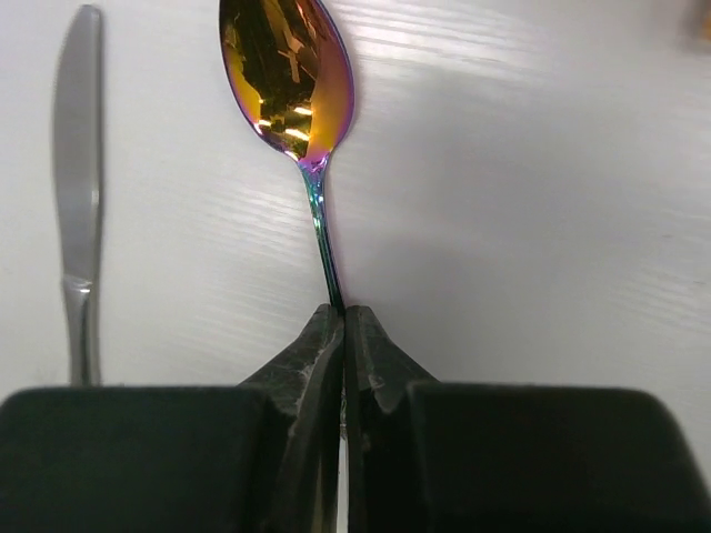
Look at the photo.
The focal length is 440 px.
camera-to-spot at pixel [446, 52] distance:
11.5 centimetres
depth of the spot at pixel [232, 304]:
15.0 centimetres
the spot at pixel [562, 464] or the spot at pixel [608, 259] in front:
The spot at pixel [562, 464]
the spot at pixel [171, 516] depth:
2.9 centimetres
viewer distance to the spot at pixel [107, 141]:
13.5 centimetres
the spot at pixel [348, 253] distance from viewpoint:
13.8 centimetres
